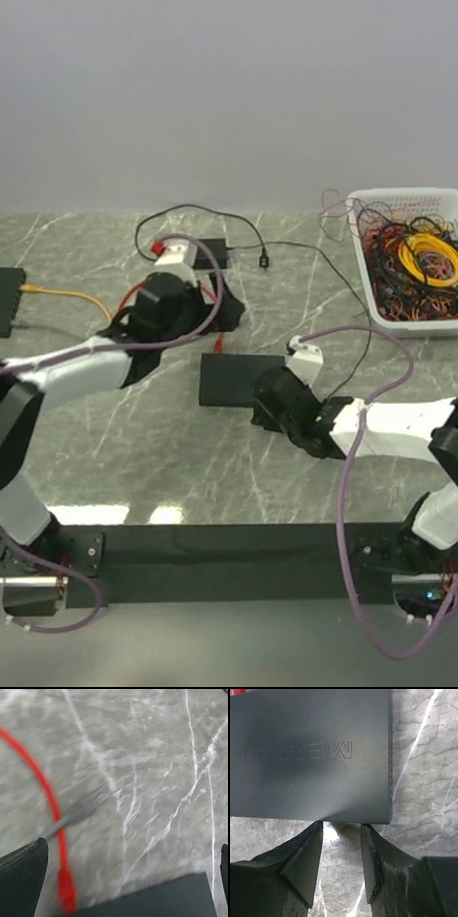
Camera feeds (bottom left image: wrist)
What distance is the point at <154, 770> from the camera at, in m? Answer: The depth is 0.318 m.
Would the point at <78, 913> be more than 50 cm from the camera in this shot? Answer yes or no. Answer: No.
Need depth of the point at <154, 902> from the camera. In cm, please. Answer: About 26.7 cm from the camera.
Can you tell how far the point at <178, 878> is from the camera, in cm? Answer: That's 29.6 cm.
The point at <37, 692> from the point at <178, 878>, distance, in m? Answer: About 0.220 m, straight-line.
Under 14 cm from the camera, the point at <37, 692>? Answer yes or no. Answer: No.
